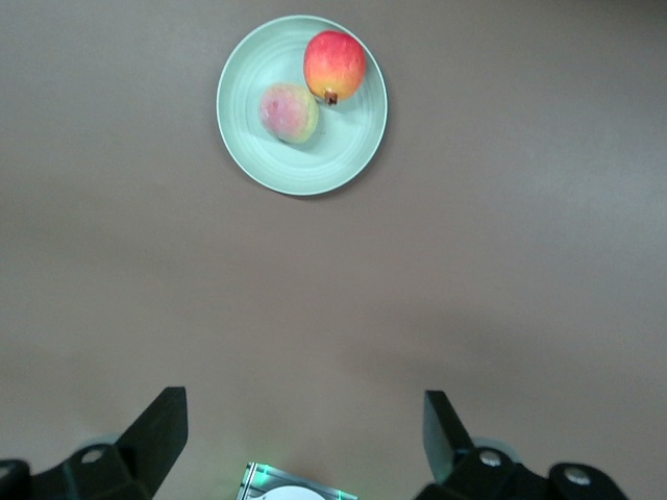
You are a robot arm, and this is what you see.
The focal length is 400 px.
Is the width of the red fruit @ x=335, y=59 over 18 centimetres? No.
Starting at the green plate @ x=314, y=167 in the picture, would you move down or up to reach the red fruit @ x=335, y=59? Up.
